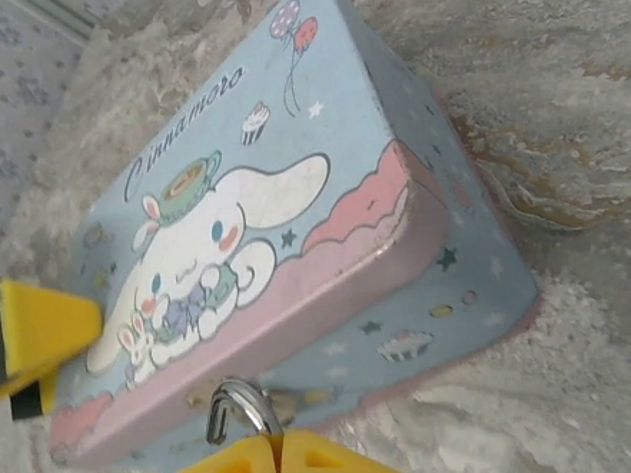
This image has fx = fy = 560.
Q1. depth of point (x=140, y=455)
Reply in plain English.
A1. It's roughly 19.6 centimeters from the lens.

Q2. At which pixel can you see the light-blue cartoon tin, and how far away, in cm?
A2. (x=284, y=196), 15.7 centimeters

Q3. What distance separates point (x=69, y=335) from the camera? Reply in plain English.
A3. Around 19.6 centimeters.

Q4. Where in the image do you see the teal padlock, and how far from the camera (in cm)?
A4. I can't tell, because I don't see any teal padlock.

